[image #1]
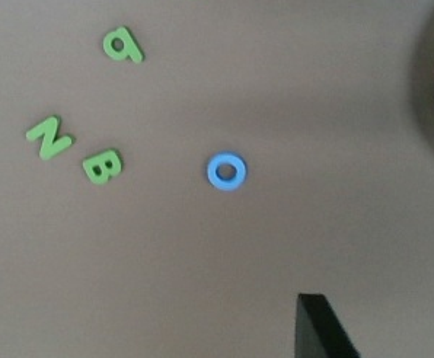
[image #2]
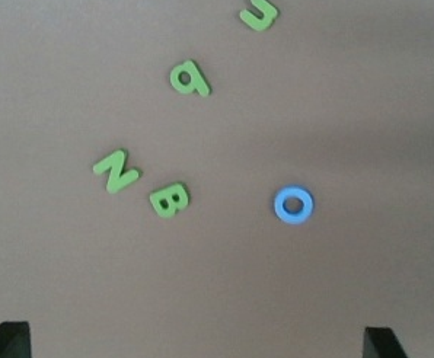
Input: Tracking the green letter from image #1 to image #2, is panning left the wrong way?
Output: yes
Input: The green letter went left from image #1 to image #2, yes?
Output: no
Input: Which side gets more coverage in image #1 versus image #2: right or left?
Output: right
